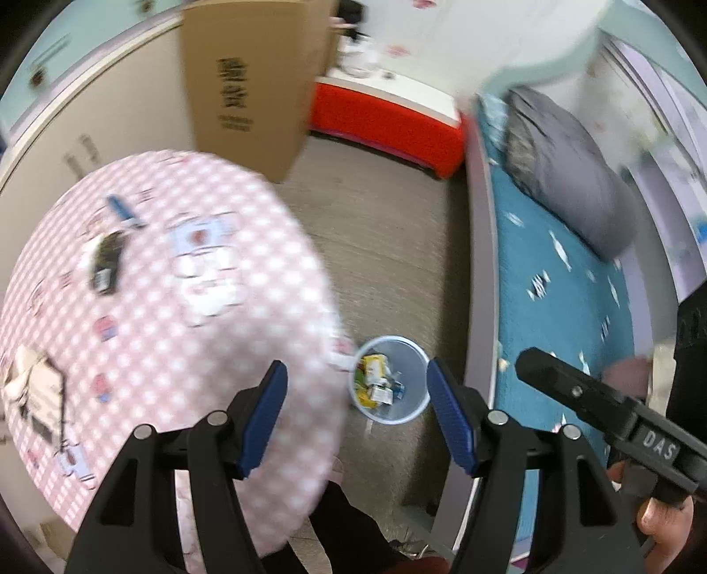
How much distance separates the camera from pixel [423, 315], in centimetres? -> That's 109.3 cm.
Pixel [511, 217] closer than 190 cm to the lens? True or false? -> True.
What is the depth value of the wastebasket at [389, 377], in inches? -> Around 35.0 in.
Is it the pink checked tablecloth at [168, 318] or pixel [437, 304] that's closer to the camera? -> Looks like the pink checked tablecloth at [168, 318].
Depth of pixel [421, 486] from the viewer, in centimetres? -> 85.0 cm, roughly.
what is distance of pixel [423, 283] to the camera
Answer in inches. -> 44.9 in.
